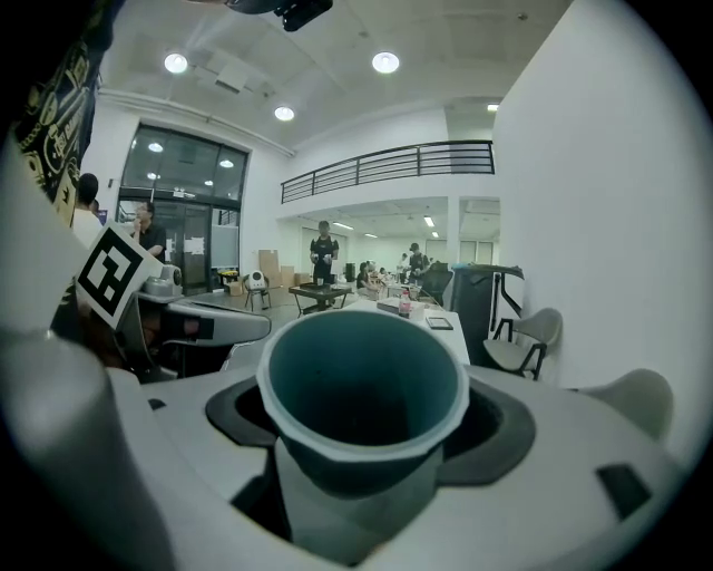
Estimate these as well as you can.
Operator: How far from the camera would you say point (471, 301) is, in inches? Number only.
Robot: 56.8
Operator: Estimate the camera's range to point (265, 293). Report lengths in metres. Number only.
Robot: 3.393
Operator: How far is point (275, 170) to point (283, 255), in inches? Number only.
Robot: 124.6
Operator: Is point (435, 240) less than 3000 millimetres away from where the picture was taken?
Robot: no
